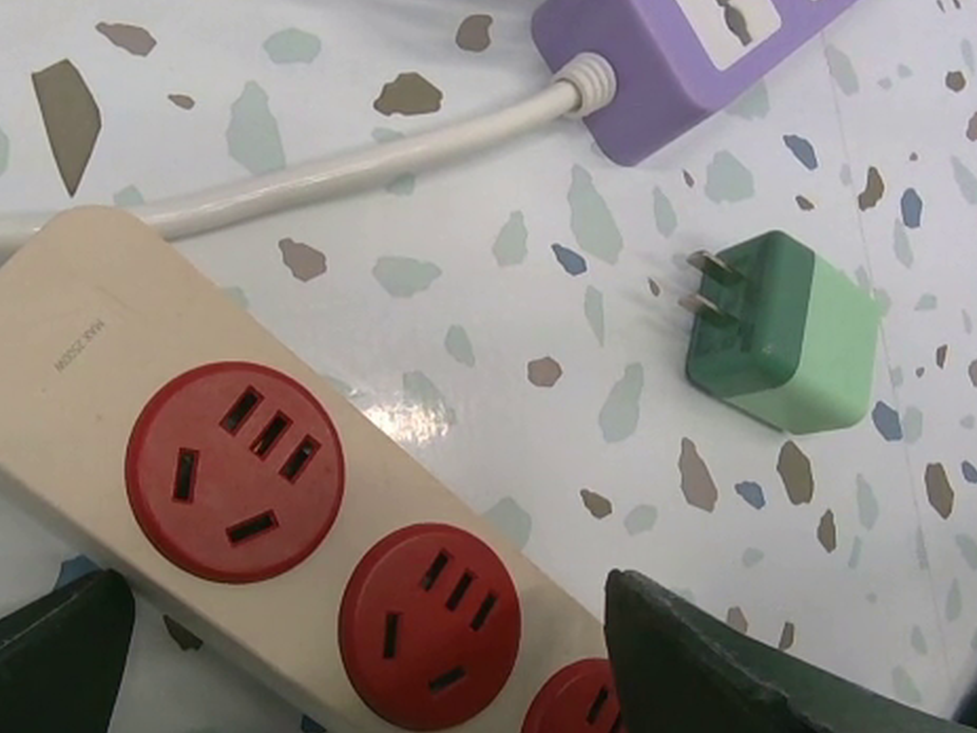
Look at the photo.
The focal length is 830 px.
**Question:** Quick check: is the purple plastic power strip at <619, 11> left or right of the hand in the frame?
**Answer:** right

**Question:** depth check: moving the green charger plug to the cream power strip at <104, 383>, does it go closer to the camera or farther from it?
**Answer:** closer

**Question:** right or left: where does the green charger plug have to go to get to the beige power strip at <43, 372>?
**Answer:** left

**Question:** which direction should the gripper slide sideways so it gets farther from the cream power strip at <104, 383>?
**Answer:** right

